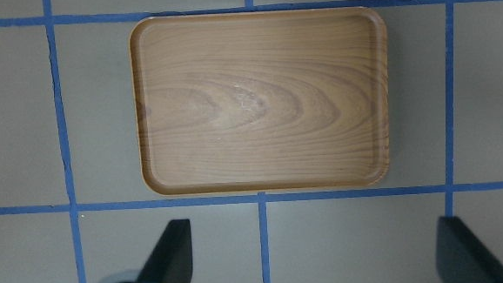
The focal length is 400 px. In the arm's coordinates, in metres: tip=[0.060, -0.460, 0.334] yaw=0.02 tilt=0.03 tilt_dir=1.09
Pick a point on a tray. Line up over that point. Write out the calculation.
Tray: pixel (255, 101)
Where the gripper would land: (288, 105)
Gap right in the image ≈ -0.041 m
Gap up in the image ≈ 0.006 m
Image right, in the arm's axes = (cos(yaw), sin(yaw)) = (cos(0.02), sin(0.02)) = (1.000, 0.020)
Image up, in the arm's axes = (-sin(yaw), cos(yaw)) = (-0.020, 1.000)
Move = gap right × image right + gap up × image up = -0.041 × (1.000, 0.020) + 0.006 × (-0.020, 1.000) = (-0.041, 0.005) m
New position = tip + move = (0.060, -0.460) + (-0.041, 0.005) = (0.019, -0.455) m
Distance to move = √((-0.041)² + 0.005²) = 0.041 m
Lined up before the move (within 0.02 m)? 0.041 ≥ 0.02, so no
